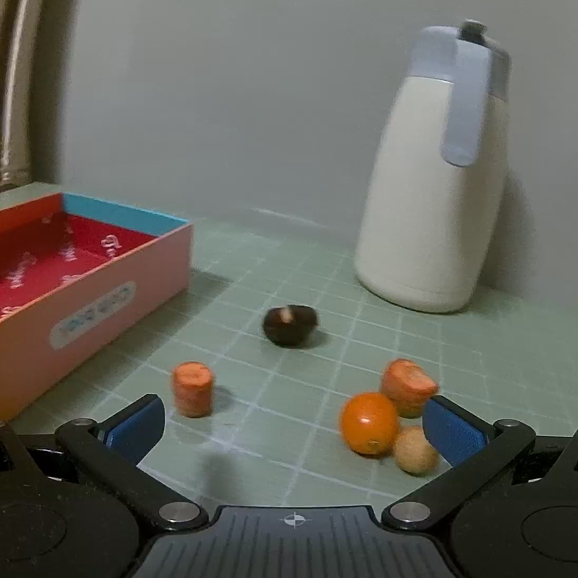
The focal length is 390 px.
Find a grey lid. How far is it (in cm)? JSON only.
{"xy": [431, 56], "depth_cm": 27.7}
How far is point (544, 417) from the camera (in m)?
0.237
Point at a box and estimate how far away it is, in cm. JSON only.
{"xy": [85, 319], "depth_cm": 21.1}
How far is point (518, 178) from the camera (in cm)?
40.9
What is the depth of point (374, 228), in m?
0.358
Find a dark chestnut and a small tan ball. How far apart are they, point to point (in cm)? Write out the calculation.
Dark chestnut: at (291, 325), depth ≈ 26.3 cm
Small tan ball: at (413, 449), depth ≈ 17.8 cm
Offset across the image ≈ 8.3 cm
Depth offset = 26.3 − 17.8 = 8.5 cm
Straight-line distance = √(offset across the image² + depth offset²) = √(8.3² + 8.5²) = 11.9 cm
